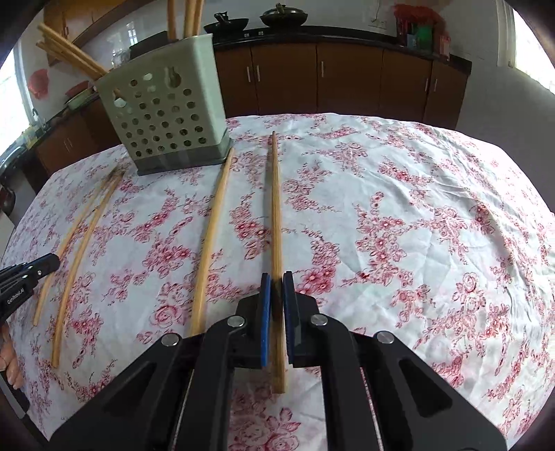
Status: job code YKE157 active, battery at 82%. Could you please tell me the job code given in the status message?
YKE157
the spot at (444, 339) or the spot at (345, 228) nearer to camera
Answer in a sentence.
I'd say the spot at (444, 339).
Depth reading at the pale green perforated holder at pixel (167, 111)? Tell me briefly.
Somewhere near 175 millimeters.
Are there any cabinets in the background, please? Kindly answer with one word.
Yes
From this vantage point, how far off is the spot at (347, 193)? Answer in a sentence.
The camera is 184 millimeters from the spot at (347, 193).
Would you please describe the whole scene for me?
Several long, thin wooden sticks lie on a white cloth with a reddish floral pattern, and more stand in a pale green container with holes in it. Dark gripper jaws reach in from the bottom edge, near one of the sticks. Behind the table there are brown cabinets with a dark countertop holding some cookware.
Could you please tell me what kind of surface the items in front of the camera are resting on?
A table with a floral-patterned cloth
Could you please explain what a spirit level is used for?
A spirit level is used to check whether a surface is perfectly horizontal or vertical.
